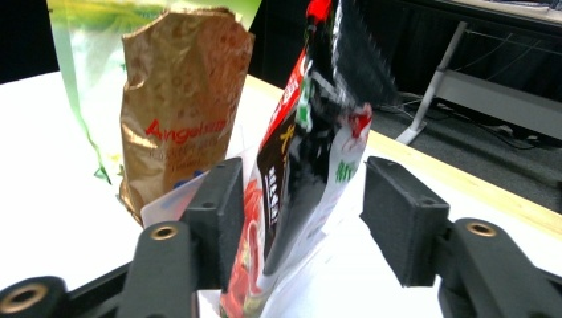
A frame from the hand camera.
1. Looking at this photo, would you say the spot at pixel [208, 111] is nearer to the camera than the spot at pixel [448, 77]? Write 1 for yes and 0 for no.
1
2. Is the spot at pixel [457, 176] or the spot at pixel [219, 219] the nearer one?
spot at pixel [219, 219]
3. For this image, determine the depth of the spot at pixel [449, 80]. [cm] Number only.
143.0
